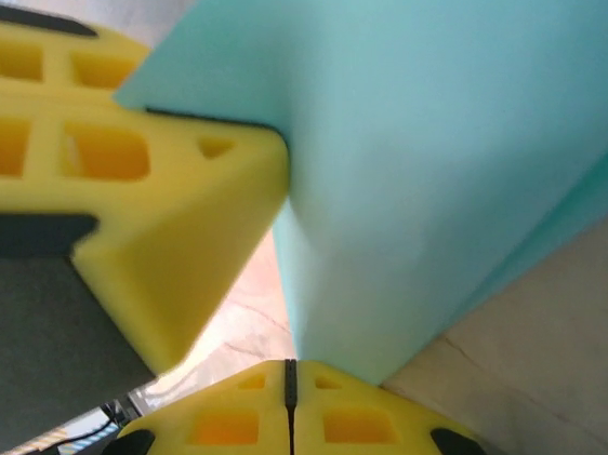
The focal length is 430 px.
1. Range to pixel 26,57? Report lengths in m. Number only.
0.060
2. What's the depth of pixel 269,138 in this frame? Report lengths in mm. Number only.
63
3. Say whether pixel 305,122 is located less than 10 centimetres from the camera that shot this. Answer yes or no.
Yes.
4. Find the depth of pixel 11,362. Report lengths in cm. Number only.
4.8
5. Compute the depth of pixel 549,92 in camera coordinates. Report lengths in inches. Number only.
1.5
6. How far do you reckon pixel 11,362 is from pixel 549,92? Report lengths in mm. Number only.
63
